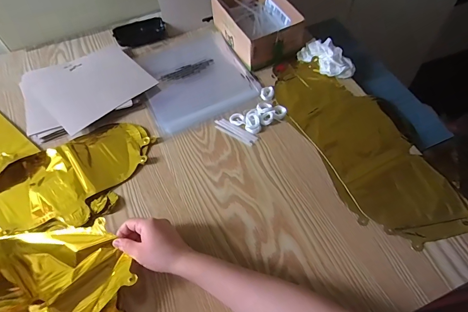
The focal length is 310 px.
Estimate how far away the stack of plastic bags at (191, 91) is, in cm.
62.8
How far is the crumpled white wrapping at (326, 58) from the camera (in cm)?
60.9
